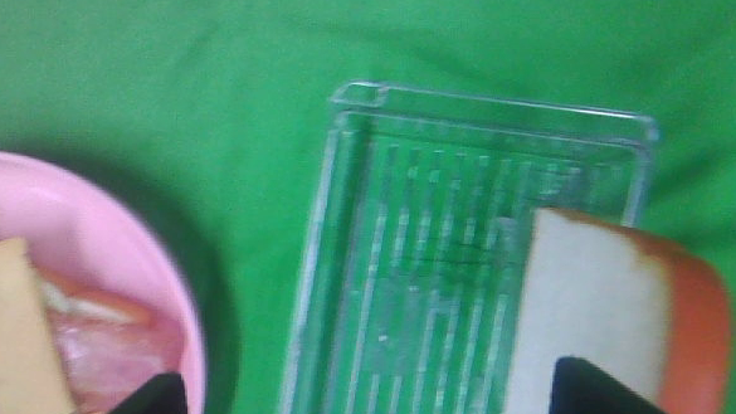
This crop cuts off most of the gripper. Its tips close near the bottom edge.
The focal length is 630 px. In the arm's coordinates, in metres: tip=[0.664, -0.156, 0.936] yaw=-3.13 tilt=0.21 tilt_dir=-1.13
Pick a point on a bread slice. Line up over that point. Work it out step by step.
Bread slice: pixel (614, 296)
Going straight down, the gripper lands at: (383, 242)
Offset right in the picture ≈ 0.077 m
Offset up in the picture ≈ 0.002 m
Picture right, in the arm's axes = (cos(yaw), sin(yaw)) = (cos(-3.13), sin(-3.13)) = (-1.000, -0.012)
Picture up, in the arm's axes = (-sin(yaw), cos(yaw)) = (0.012, -1.000)
Move = offset right * picture right + offset up * picture up = 0.077 * (-1.000, -0.012) + 0.002 * (0.012, -1.000) = (-0.077, -0.003) m
Goal = tip + move = (0.664, -0.156) + (-0.077, -0.003) = (0.587, -0.159) m
Length of the move = sqrt((-0.077)^2 + (-0.003)^2) = 0.077 m
Lined up already (within 0.02 m)? 0.077 >= 0.02, so no
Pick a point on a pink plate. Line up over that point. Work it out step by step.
Pink plate: pixel (83, 235)
Going straight down, the gripper lands at: (383, 242)
Offset right in the picture ≈ -0.148 m
Offset up in the picture ≈ 0.002 m
Picture right, in the arm's axes = (cos(yaw), sin(yaw)) = (cos(-3.13), sin(-3.13)) = (-1.000, -0.012)
Picture up, in the arm's axes = (-sin(yaw), cos(yaw)) = (0.012, -1.000)
Move = offset right * picture right + offset up * picture up = -0.148 * (-1.000, -0.012) + 0.002 * (0.012, -1.000) = (0.148, 0.000) m
Goal = tip + move = (0.664, -0.156) + (0.148, 0.000) = (0.812, -0.156) m
Length of the move = sqrt(0.148^2 + 0.000^2) = 0.148 m
Lined up already (within 0.02 m)? 0.148 >= 0.02, so no
